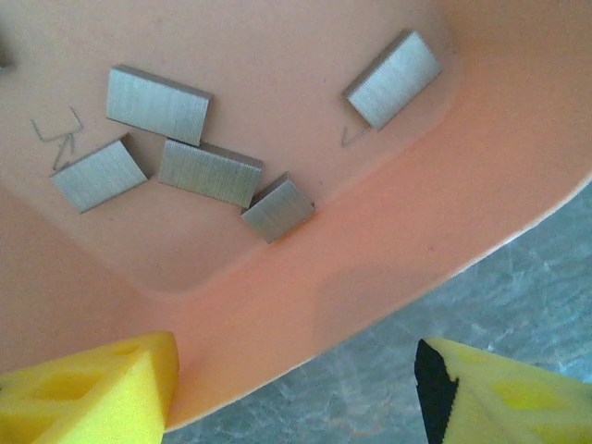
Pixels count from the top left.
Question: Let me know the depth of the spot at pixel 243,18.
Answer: The spot at pixel 243,18 sits about 84 mm away.

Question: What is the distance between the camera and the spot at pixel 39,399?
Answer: Approximately 65 mm.

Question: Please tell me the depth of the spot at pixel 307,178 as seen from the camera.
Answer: 104 mm.

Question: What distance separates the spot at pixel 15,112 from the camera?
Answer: That's 94 mm.

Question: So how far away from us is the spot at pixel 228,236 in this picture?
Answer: About 110 mm from the camera.

